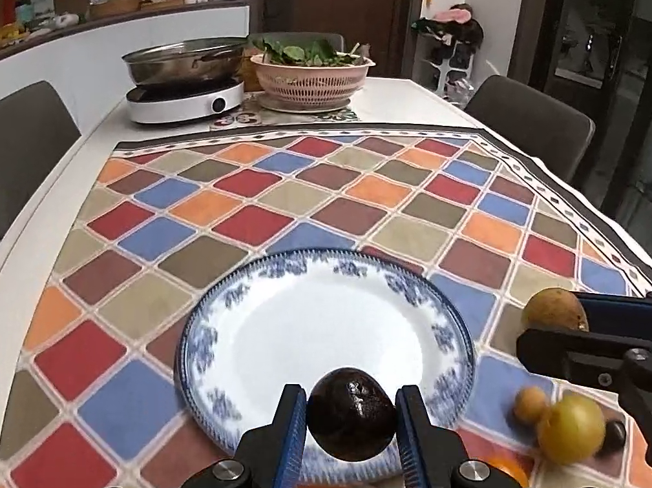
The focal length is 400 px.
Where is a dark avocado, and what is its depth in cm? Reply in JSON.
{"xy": [352, 422], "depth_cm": 11.2}
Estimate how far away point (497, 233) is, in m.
0.451
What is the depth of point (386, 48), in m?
2.120
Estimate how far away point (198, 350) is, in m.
0.273
